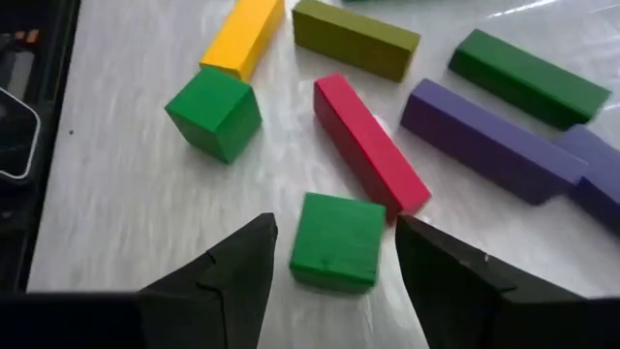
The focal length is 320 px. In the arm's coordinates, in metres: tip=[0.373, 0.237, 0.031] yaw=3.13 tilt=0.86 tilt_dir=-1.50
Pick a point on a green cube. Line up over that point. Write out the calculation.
Green cube: at (338, 243)
Going straight down, the gripper lands at: (341, 238)
Offset right in the picture: about -0.002 m
Offset up in the picture: about -0.002 m
Picture right, in the arm's axes = (cos(yaw), sin(yaw)) = (cos(3.13), sin(3.13)) = (-1.000, 0.012)
Picture up, in the arm's axes = (-sin(yaw), cos(yaw)) = (-0.012, -1.000)
Move = offset right * picture right + offset up * picture up = -0.002 * (-1.000, 0.012) + (-0.002) * (-0.012, -1.000) = (0.002, 0.002) m
Goal = tip + move = (0.373, 0.237) + (0.002, 0.002) = (0.375, 0.239) m
Length of the move = sqrt(0.002^2 + 0.002^2) = 0.003 m
Lined up before moving (within 0.02 m)? 0.003 < 0.02, so yes
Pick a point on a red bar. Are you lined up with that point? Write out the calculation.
Red bar: at (370, 145)
Going straight down, the gripper lands at: (341, 238)
Offset right in the picture: about 0.015 m
Offset up in the picture: about 0.042 m
Picture right, in the arm's axes = (cos(yaw), sin(yaw)) = (cos(3.13), sin(3.13)) = (-1.000, 0.012)
Picture up, in the arm's axes = (-sin(yaw), cos(yaw)) = (-0.012, -1.000)
Move = offset right * picture right + offset up * picture up = 0.015 * (-1.000, 0.012) + 0.042 * (-0.012, -1.000) = (-0.016, -0.042) m
Goal = tip + move = (0.373, 0.237) + (-0.016, -0.042) = (0.357, 0.195) m
Length of the move = sqrt((-0.016)^2 + (-0.042)^2) = 0.045 m
Lined up (within 0.02 m)? 0.045 >= 0.02, so no
